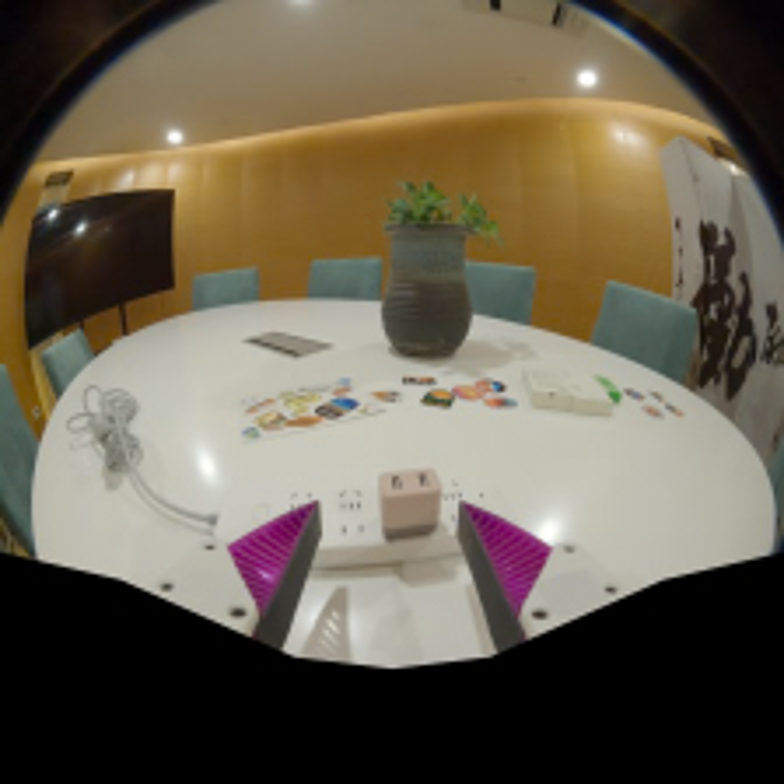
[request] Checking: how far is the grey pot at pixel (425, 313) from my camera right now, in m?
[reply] Approximately 0.58 metres.
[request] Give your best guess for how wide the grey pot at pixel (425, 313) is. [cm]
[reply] Approximately 16 centimetres.
